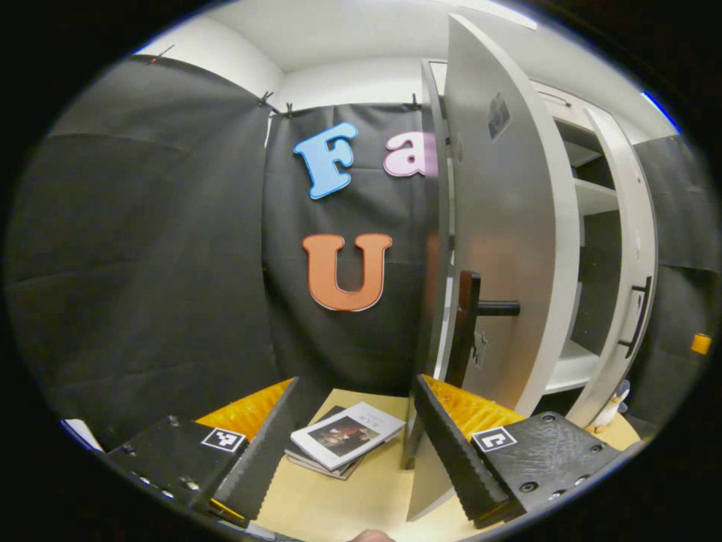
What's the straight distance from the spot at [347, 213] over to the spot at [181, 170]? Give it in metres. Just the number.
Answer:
0.607
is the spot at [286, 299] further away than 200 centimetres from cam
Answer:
no
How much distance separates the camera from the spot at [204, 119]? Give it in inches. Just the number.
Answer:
19.2
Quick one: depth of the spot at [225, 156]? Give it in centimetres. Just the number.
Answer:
61.5
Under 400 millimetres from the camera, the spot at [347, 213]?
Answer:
no
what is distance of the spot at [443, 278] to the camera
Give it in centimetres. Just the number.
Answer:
32.5
